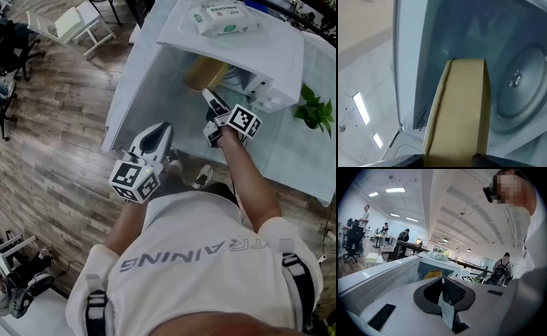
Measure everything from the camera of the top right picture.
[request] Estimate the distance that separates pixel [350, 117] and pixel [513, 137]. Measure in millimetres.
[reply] About 4483 mm.
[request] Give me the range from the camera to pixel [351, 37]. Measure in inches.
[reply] About 53.6 in.
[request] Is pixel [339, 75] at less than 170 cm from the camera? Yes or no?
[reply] No.
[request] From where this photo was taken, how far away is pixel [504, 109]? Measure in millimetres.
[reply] About 255 mm.
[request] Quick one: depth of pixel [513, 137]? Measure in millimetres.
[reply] About 186 mm.
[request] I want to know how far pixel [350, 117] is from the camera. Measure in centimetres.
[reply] About 329.9 cm.
